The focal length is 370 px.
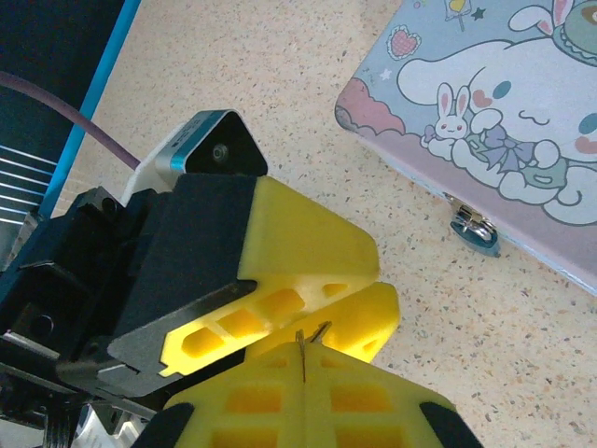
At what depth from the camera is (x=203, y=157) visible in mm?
161

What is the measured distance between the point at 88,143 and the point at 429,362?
535mm

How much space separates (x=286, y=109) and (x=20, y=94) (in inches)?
18.24

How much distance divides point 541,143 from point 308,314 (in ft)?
0.37

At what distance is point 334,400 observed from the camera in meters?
0.07

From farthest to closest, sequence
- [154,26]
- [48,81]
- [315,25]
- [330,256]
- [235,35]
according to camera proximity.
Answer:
[48,81] > [154,26] > [235,35] > [315,25] > [330,256]

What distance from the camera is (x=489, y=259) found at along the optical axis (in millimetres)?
207

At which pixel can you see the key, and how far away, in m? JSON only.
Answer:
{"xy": [303, 358], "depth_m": 0.081}

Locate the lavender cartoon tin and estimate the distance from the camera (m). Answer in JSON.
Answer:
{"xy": [504, 104], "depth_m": 0.149}

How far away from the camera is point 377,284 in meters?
0.13

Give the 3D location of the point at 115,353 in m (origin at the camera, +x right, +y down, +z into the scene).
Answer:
(-0.044, 0.030, 0.087)

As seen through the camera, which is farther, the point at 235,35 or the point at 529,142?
the point at 235,35

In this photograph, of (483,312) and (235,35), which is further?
(235,35)

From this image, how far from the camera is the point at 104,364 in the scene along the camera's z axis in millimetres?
90

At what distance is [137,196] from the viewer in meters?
0.13

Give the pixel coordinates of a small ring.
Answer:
[471,227]

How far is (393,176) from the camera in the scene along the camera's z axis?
0.25 metres

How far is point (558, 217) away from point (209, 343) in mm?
127

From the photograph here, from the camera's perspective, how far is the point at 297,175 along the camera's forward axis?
29.7 centimetres

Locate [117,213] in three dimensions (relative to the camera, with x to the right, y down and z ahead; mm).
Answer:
(-66, -5, 130)
